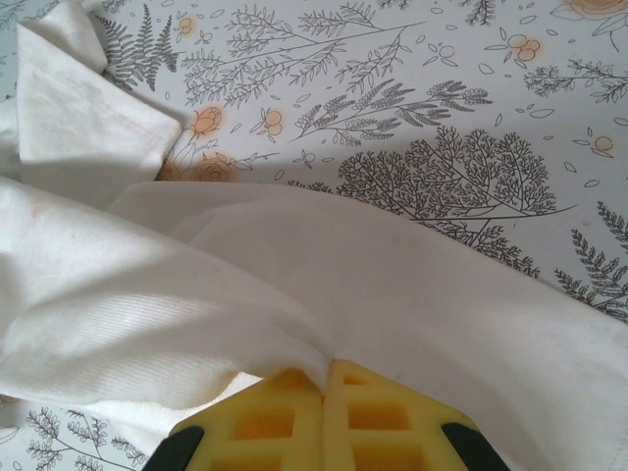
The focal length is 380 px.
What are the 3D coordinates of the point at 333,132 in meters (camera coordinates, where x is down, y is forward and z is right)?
(-0.059, 0.221, 0.009)

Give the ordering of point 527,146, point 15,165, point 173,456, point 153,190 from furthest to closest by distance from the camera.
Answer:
point 15,165 → point 153,190 → point 527,146 → point 173,456

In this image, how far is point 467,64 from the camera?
211 mm

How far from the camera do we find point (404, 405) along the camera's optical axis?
70 mm

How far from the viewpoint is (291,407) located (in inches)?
2.77

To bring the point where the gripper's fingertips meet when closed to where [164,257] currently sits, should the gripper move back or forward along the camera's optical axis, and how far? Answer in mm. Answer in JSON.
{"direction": "forward", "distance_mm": 48}

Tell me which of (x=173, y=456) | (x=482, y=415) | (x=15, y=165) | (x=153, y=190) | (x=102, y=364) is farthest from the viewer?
(x=15, y=165)

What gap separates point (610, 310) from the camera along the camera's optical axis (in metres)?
0.168

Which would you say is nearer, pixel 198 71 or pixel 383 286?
pixel 383 286

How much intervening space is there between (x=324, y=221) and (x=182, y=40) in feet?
0.570

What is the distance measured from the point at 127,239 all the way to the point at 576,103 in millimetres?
222

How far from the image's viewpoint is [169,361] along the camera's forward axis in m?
0.099

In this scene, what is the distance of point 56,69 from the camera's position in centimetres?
25.6

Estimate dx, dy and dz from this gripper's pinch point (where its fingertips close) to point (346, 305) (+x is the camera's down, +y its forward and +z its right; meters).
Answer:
(-0.001, 0.094, 0.013)

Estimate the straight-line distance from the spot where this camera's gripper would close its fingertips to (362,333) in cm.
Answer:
9.2

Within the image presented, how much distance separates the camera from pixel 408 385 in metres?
0.173

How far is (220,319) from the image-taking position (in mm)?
101

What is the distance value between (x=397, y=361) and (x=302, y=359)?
0.349 feet

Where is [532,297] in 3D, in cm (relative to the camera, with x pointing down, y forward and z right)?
(2.8, 17.0, 9.6)

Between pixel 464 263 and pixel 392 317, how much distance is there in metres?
0.043

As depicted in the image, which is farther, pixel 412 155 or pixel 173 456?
pixel 412 155

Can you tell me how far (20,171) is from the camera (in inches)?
9.63

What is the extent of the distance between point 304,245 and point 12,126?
251 mm

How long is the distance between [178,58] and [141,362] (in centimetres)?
22.8

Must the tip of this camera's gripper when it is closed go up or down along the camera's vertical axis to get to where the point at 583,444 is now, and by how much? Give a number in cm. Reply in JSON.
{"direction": "down", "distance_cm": 5.0}

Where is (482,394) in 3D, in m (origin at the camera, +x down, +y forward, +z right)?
(0.070, 0.166, 0.072)

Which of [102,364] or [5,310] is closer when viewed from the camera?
[102,364]
